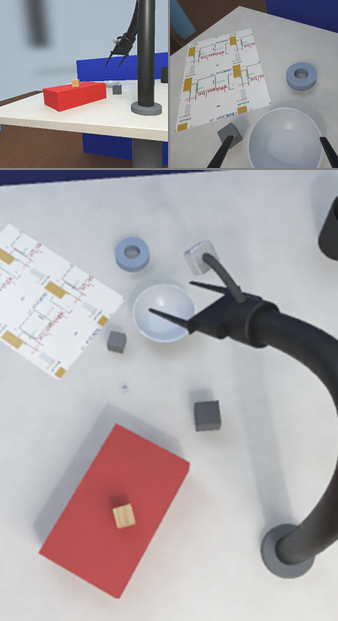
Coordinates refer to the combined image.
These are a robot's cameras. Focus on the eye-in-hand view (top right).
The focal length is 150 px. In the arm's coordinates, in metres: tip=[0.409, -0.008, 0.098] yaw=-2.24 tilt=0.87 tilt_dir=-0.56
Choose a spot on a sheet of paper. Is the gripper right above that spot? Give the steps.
Sheet of paper: pixel (221, 80)
Going straight down, the gripper lands at: (284, 157)
Gap right in the picture: about -0.157 m
Gap up in the picture: about 0.176 m
Picture right, in the arm's axes = (cos(yaw), sin(yaw)) = (cos(-2.24), sin(-2.24)) = (-0.620, -0.784)
Picture up, in the arm's axes = (-sin(yaw), cos(yaw)) = (0.784, -0.620)
Move = gap right * picture right + gap up * picture up = -0.157 * (-0.620, -0.784) + 0.176 * (0.784, -0.620) = (0.235, 0.014) m
Target = tip + move = (0.409, -0.008) + (0.235, 0.014) = (0.644, 0.006) m
Length of the move = sqrt(0.235^2 + 0.014^2) = 0.235 m
Lined up (within 0.02 m)? 0.235 >= 0.02, so no
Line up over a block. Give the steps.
Block: pixel (230, 131)
Going straight down, the gripper lands at: (284, 157)
Gap right in the picture: about -0.095 m
Gap up in the picture: about 0.037 m
Picture right, in the arm's axes = (cos(yaw), sin(yaw)) = (cos(-2.24), sin(-2.24)) = (-0.620, -0.784)
Picture up, in the arm's axes = (-sin(yaw), cos(yaw)) = (0.784, -0.620)
Move = gap right * picture right + gap up * picture up = -0.095 * (-0.620, -0.784) + 0.037 * (0.784, -0.620) = (0.088, 0.052) m
Target = tip + move = (0.409, -0.008) + (0.088, 0.052) = (0.497, 0.044) m
Length of the move = sqrt(0.088^2 + 0.052^2) = 0.102 m
Lined up before moving (within 0.02 m)? 0.102 >= 0.02, so no
